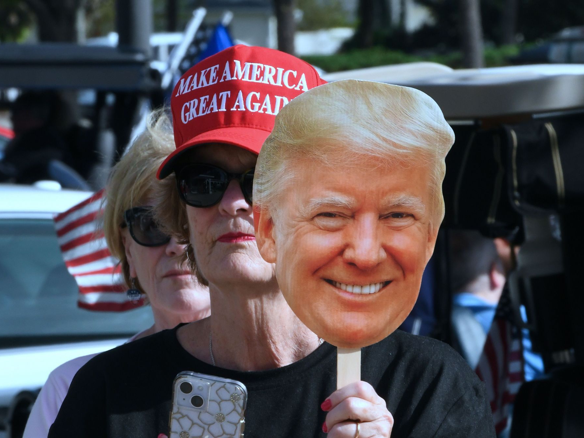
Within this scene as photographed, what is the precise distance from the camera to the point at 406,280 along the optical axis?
266cm

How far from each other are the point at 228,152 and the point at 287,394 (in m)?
0.51

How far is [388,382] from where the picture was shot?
2.95 m

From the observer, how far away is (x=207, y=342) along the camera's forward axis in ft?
10.5

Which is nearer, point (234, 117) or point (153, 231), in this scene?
point (234, 117)

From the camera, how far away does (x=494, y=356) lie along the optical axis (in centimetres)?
627

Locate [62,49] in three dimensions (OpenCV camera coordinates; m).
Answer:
(-1.81, -1.34, 12.35)

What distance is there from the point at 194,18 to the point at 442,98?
8.70 m

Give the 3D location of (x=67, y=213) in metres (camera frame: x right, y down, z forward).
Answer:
(-0.92, -0.02, 6.39)

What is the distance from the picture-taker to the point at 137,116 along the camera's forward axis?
13.5m

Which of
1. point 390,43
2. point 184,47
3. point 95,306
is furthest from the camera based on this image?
point 390,43

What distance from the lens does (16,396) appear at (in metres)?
5.44

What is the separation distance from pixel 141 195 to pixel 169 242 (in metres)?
0.16

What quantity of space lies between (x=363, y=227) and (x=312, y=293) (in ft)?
0.56

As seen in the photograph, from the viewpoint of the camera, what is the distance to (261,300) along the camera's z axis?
3.12m

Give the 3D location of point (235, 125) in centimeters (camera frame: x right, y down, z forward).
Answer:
(-11, -19, 316)

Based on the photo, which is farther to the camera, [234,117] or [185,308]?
[185,308]

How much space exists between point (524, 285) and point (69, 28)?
2338cm

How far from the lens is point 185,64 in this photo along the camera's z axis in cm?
1299

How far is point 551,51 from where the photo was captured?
2387 cm

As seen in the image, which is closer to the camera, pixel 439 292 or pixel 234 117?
pixel 234 117

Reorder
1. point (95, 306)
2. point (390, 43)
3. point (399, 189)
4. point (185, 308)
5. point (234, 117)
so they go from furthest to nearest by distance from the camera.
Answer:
1. point (390, 43)
2. point (95, 306)
3. point (185, 308)
4. point (234, 117)
5. point (399, 189)

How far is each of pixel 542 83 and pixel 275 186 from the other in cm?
261
